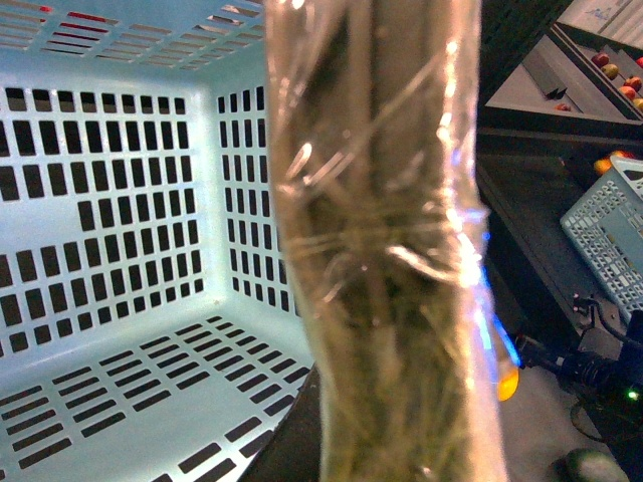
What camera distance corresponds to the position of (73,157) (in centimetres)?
27.7

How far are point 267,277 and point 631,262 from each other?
96.6 cm

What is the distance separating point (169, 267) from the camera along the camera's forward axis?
34.9 centimetres

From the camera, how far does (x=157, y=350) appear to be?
32.4 cm

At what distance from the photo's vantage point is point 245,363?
32.1 centimetres

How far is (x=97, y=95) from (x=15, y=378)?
0.669 ft

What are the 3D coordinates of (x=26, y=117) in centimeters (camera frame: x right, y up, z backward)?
(-18.8, 8.2, -25.3)

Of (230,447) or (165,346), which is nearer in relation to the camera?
(230,447)

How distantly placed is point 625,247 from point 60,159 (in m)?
1.110

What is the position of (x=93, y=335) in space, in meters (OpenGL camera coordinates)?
(-0.176, -0.070, -0.308)

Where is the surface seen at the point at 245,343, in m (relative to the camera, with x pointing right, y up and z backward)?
(-0.066, -0.085, -0.348)

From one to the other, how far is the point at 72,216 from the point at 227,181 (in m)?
0.119

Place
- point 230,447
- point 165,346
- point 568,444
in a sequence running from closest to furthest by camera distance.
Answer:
point 230,447 → point 165,346 → point 568,444

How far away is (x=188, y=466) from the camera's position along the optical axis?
23.0cm

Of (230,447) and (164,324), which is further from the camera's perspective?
(164,324)

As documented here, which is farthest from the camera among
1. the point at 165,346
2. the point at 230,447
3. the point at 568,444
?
the point at 568,444

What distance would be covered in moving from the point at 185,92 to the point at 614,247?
1.027 m

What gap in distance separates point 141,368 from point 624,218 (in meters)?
1.070

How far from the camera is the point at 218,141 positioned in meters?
0.342

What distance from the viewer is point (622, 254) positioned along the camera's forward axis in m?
0.935

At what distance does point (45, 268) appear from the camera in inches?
11.14

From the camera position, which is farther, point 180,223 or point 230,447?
point 180,223

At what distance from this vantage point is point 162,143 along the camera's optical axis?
1.050 feet
